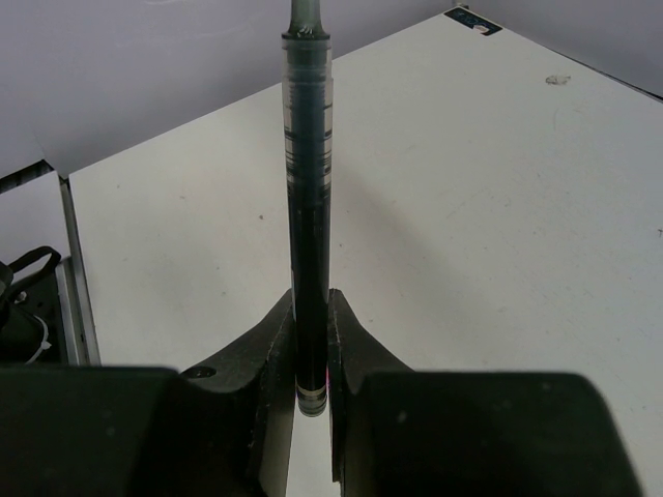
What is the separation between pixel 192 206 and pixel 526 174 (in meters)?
0.398

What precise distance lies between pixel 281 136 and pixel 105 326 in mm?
325

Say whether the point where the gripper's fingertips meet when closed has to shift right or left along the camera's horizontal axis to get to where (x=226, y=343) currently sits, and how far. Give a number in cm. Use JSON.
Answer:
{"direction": "left", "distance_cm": 9.4}

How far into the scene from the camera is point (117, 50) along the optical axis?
0.547m

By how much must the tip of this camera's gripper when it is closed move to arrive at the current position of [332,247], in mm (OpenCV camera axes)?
(6, -24, 284)

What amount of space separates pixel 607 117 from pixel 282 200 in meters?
0.409

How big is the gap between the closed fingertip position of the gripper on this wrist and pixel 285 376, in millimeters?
53

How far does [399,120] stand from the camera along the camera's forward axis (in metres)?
0.544

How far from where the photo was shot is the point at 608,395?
1.018 ft

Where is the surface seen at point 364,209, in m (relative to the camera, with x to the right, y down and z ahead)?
(0.036, -0.051, 0.459)

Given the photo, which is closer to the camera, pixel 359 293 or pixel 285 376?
pixel 285 376

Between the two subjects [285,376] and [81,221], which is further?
[81,221]

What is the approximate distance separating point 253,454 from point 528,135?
52.8cm

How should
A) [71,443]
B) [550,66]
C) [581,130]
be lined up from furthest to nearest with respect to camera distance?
1. [550,66]
2. [581,130]
3. [71,443]

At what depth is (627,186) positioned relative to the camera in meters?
0.424

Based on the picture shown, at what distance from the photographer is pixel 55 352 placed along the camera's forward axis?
39.8 cm

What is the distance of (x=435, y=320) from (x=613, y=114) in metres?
0.363

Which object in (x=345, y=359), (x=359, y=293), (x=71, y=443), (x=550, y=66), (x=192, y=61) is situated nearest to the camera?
(x=71, y=443)

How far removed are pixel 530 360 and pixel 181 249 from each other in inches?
14.71

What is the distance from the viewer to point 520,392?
1.33 inches

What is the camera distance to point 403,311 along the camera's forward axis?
37.8cm

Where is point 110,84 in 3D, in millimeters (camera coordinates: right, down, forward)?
(-315, -242, 571)

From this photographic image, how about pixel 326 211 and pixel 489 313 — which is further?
pixel 489 313

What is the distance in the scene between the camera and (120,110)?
60.0 centimetres

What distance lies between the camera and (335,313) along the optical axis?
0.383ft

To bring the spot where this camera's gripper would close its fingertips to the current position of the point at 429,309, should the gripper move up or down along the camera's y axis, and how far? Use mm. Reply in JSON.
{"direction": "down", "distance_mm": 34}

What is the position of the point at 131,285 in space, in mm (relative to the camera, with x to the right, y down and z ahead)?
(-221, 34, 444)
